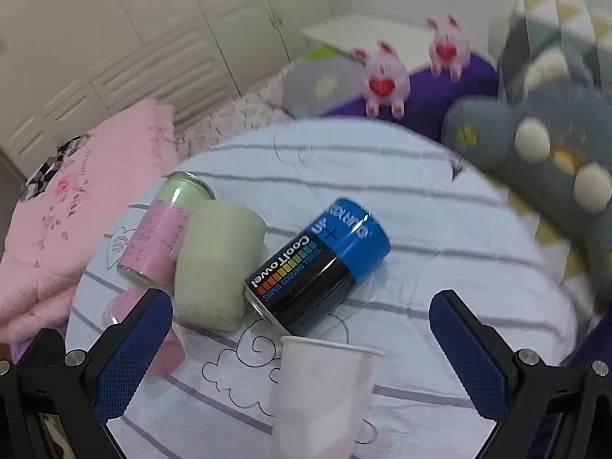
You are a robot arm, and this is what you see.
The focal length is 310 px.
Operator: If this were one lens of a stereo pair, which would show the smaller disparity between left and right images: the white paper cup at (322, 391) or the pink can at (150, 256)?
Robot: the pink can
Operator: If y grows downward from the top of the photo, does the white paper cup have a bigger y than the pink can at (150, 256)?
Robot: yes
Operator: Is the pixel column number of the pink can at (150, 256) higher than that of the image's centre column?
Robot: no
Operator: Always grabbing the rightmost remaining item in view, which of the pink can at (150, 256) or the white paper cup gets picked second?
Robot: the pink can
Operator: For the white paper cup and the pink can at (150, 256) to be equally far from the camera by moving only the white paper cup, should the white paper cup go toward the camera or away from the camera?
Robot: away from the camera
